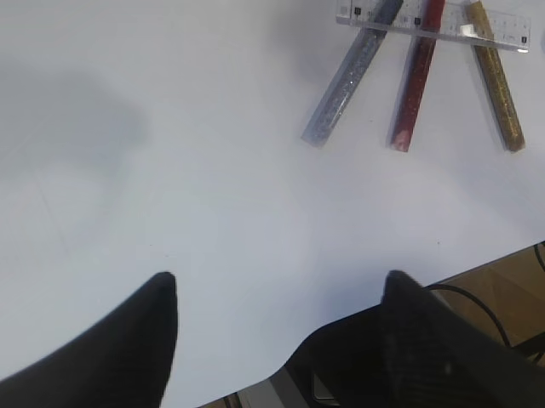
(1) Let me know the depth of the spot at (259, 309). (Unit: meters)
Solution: About 0.327 meters from the camera.
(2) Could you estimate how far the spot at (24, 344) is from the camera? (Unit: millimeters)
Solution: Its depth is about 287 millimeters.
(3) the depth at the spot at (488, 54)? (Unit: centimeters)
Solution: Somewhere near 34.6 centimeters.
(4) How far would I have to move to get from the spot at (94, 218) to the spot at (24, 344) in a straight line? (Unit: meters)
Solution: It comes to 0.097 meters.
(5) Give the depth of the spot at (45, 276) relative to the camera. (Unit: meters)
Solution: About 0.287 meters.
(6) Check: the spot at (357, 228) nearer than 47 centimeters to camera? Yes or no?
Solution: Yes.
